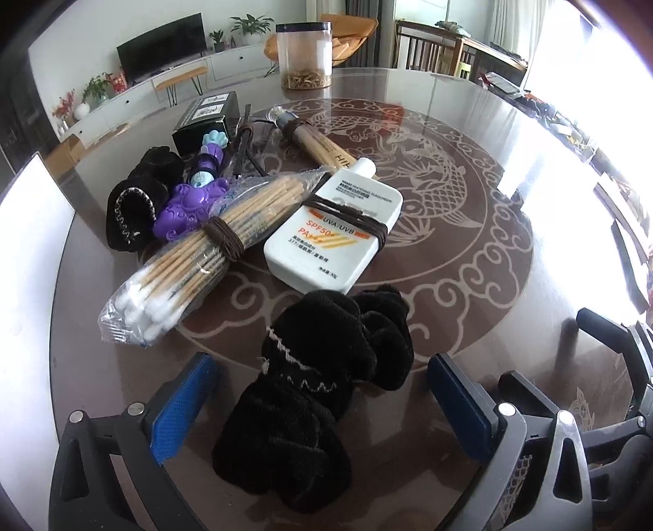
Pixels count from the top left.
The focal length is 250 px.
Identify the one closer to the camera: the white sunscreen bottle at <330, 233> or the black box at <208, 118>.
the white sunscreen bottle
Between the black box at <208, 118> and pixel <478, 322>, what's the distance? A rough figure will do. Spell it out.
twenty-eight centimetres
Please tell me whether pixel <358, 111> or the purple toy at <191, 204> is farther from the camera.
pixel <358, 111>
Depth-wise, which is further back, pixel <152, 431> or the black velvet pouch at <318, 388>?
the black velvet pouch at <318, 388>
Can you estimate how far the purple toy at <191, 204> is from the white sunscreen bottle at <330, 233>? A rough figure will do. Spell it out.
nine centimetres
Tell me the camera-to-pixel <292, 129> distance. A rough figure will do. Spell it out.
twenty centimetres
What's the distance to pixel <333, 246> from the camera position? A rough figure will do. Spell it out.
thirteen centimetres
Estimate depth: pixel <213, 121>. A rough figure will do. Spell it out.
nineteen centimetres
